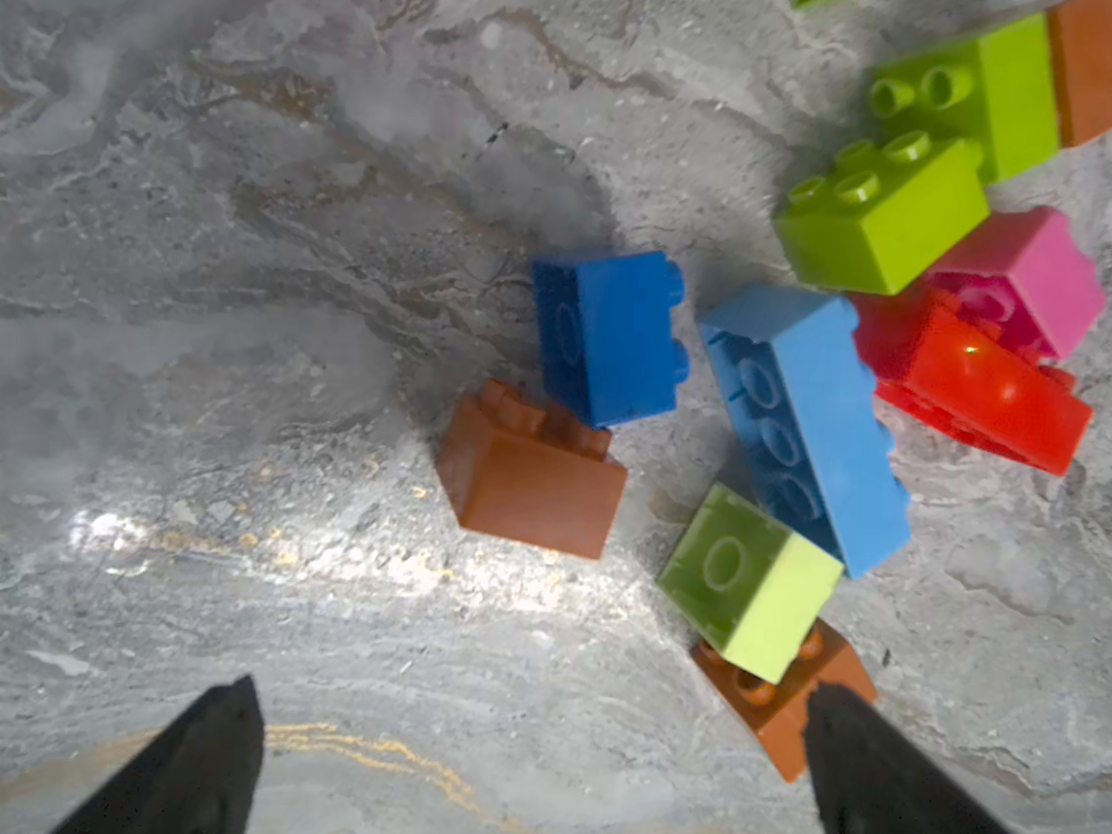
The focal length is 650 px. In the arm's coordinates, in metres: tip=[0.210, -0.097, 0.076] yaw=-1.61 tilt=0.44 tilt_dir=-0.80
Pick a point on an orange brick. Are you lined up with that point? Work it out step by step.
Orange brick: at (773, 702)
Where the gripper would land: (444, 529)
Error right in the picture ≈ 0.076 m
Error up in the picture ≈ -0.040 m
Picture right, in the arm's axes = (cos(yaw), sin(yaw)) = (cos(-1.61), sin(-1.61)) = (-0.039, -0.999)
Picture up, in the arm's axes = (-sin(yaw), cos(yaw)) = (0.999, -0.039)
Move = error right × picture right + error up × picture up = 0.076 × (-0.039, -0.999) + (-0.040) × (0.999, -0.039) = (-0.043, -0.074) m
New position = tip + move = (0.210, -0.097) + (-0.043, -0.074) = (0.167, -0.171) m
Distance to move = √((-0.043)² + (-0.074)²) = 0.086 m
Lined up (within 0.02 m)? 0.086 ≥ 0.02, so no
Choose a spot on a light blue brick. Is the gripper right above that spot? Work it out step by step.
Light blue brick: at (804, 420)
Where the gripper would land: (444, 529)
Error right in the picture ≈ 0.076 m
Error up in the picture ≈ 0.028 m
Picture right, in the arm's axes = (cos(yaw), sin(yaw)) = (cos(-1.61), sin(-1.61)) = (-0.039, -0.999)
Picture up, in the arm's axes = (-sin(yaw), cos(yaw)) = (0.999, -0.039)
Move = error right × picture right + error up × picture up = 0.076 × (-0.039, -0.999) + 0.028 × (0.999, -0.039) = (0.025, -0.077) m
New position = tip + move = (0.210, -0.097) + (0.025, -0.077) = (0.235, -0.174) m
Distance to move = √(0.025² + (-0.077)²) = 0.081 m
Lined up (within 0.02 m)? 0.081 ≥ 0.02, so no
